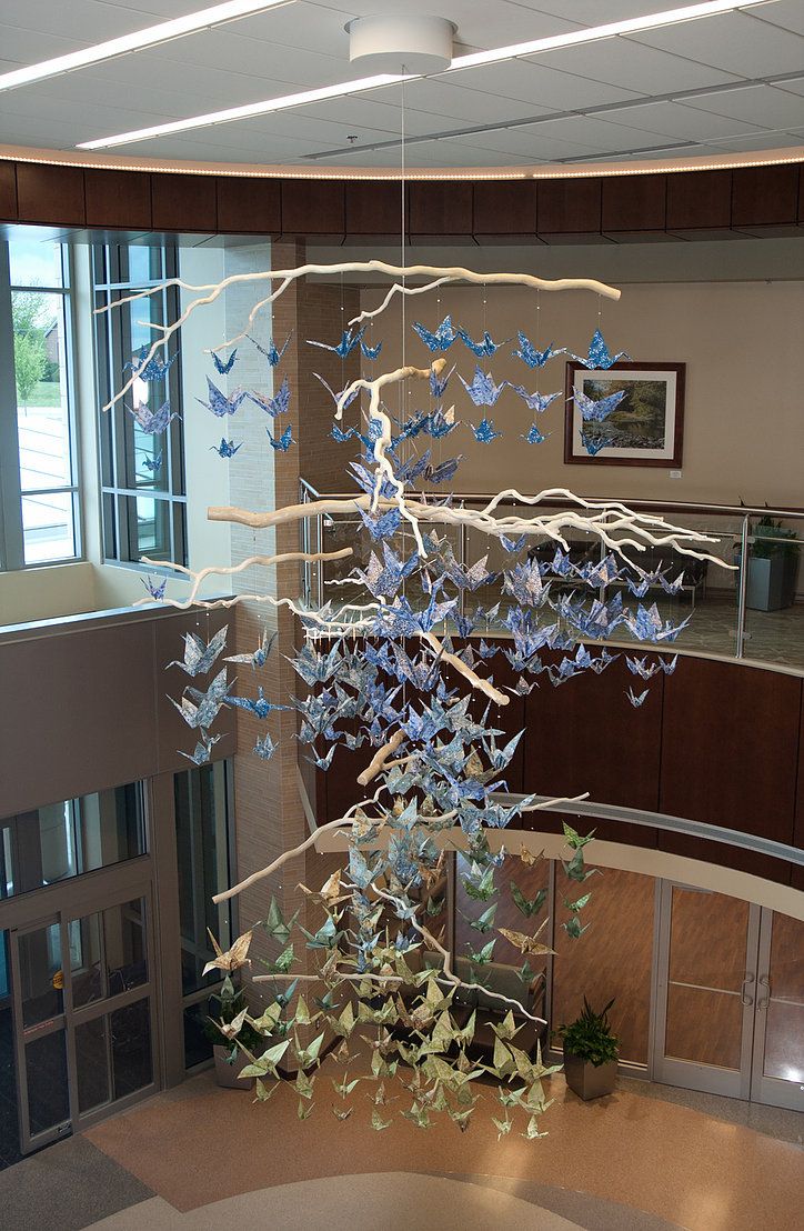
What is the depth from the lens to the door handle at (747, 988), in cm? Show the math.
Edge pixels: (747, 973), (747, 1007)
Real span across the view: about 28.0 cm
Span in pixels = 1007 - 973 = 34 px
Focal length: about 1170 px
Distance = focal length * real span / span in pixels = 1170 * 28.0 / 34 = 963.5 cm
